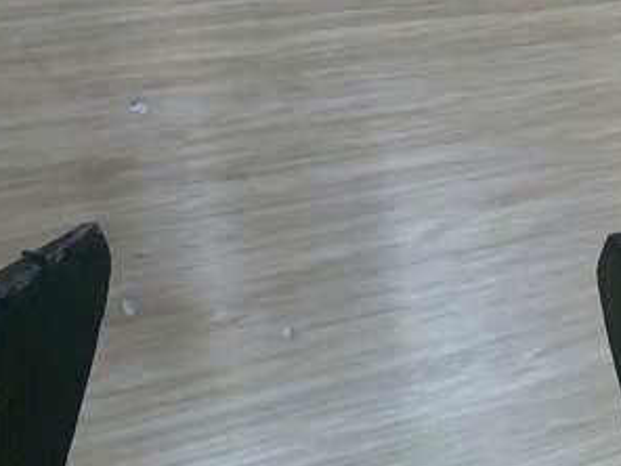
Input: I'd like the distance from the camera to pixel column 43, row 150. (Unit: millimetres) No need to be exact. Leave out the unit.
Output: 226
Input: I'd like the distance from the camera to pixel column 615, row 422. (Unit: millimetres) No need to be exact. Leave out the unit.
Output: 269
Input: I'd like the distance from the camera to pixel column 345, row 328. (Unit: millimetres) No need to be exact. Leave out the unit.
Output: 247
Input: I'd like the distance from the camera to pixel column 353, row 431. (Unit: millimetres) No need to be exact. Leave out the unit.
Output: 247
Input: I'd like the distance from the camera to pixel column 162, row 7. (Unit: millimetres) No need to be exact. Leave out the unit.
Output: 233
